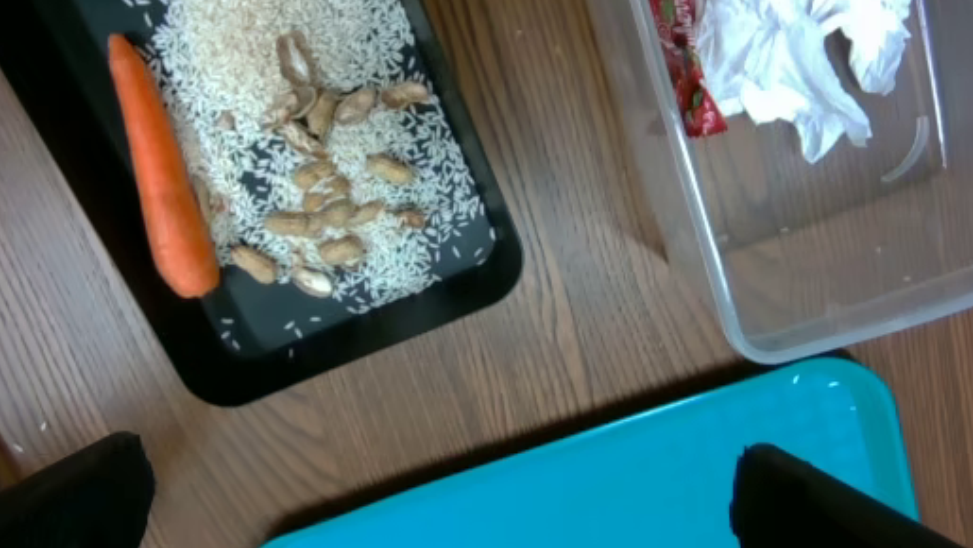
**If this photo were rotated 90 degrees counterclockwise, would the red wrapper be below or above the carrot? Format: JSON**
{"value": "above"}

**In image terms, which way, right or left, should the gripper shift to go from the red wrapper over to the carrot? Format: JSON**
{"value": "left"}

